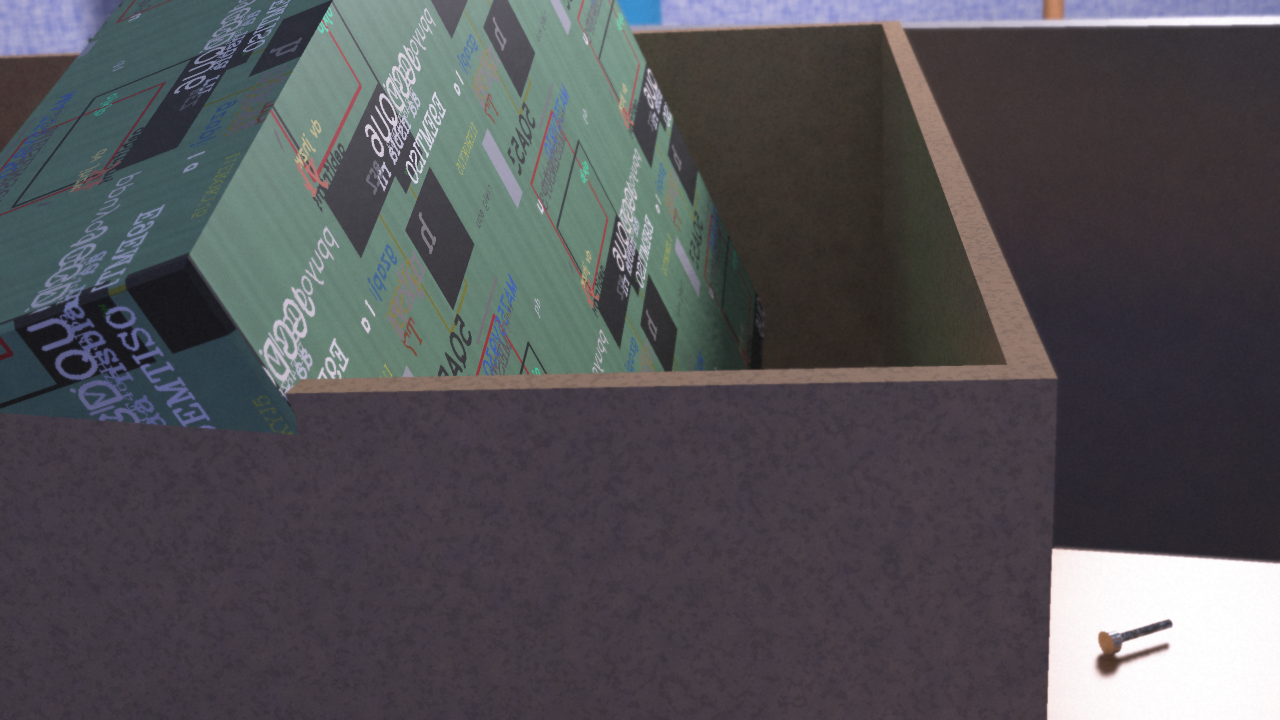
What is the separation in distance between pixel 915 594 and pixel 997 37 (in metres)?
0.593

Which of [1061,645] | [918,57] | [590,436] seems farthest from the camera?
[918,57]

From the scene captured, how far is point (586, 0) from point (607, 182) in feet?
0.160

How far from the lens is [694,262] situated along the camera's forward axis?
1.297 ft

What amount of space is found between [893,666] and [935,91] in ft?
1.956

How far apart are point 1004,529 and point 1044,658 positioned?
0.018 meters

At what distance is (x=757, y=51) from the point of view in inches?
18.98

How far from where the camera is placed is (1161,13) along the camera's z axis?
12.236 ft

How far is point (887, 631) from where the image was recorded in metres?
0.211

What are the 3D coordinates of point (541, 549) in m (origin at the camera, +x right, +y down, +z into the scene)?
(-0.012, 0.023, 0.211)

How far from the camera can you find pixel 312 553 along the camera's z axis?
0.702ft

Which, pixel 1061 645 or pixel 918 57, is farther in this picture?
pixel 918 57

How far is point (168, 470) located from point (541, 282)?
3.95 inches

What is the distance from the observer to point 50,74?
501 mm

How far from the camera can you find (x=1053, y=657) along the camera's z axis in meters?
0.478

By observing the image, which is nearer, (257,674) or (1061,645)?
(257,674)

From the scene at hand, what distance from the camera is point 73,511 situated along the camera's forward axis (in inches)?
8.45

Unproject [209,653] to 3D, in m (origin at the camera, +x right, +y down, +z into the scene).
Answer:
(-0.055, 0.038, 0.220)

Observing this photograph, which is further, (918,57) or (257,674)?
(918,57)

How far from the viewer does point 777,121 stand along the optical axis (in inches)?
19.22

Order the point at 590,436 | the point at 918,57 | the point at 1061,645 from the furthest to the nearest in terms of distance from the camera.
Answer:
the point at 918,57, the point at 1061,645, the point at 590,436

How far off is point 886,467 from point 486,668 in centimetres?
5.7

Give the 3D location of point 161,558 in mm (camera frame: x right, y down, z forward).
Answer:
(-60, 25, 216)
